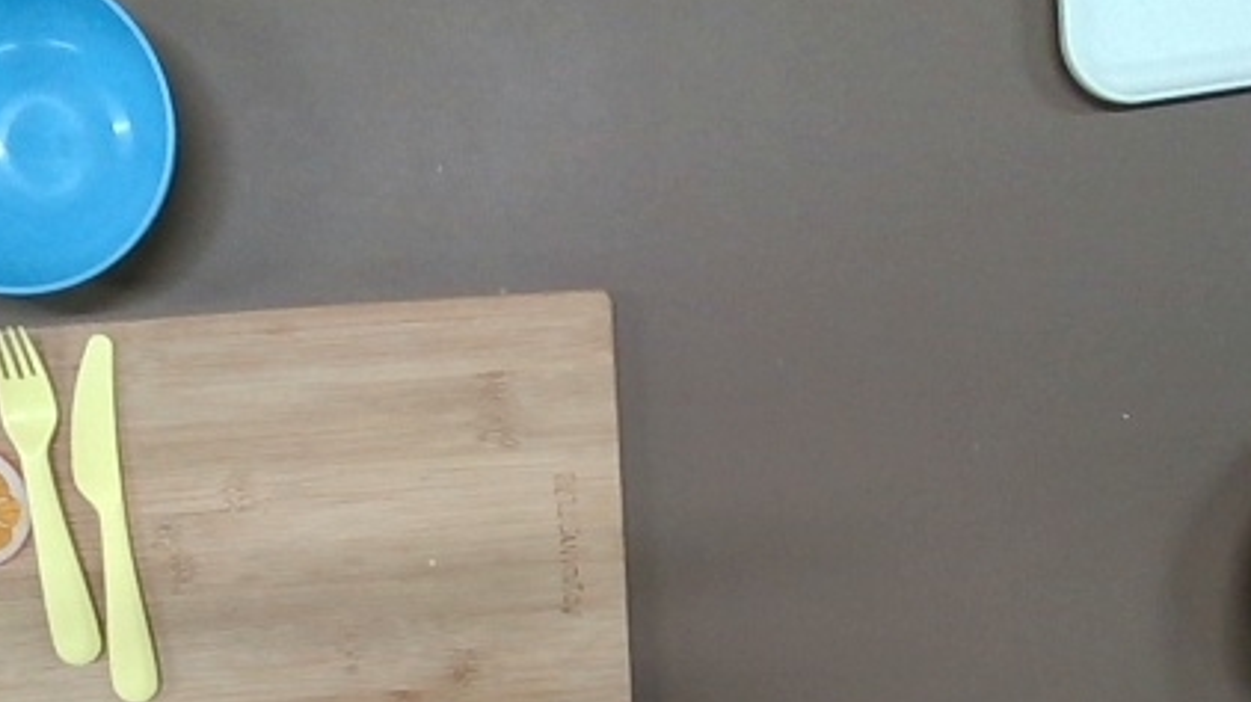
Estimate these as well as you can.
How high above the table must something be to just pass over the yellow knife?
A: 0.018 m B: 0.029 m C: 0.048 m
A: 0.018 m
